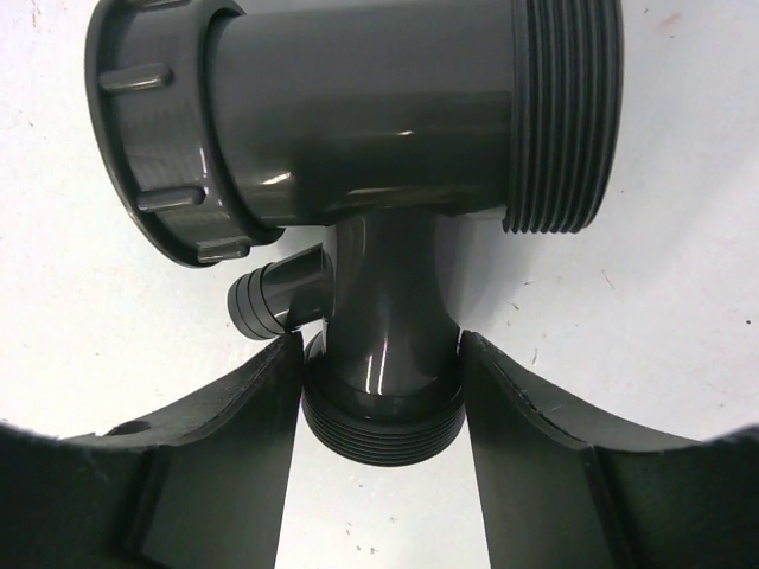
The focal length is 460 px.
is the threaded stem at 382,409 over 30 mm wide Yes.
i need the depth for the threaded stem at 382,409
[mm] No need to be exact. Around 129 mm.
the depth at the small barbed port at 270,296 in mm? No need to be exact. Around 135 mm.
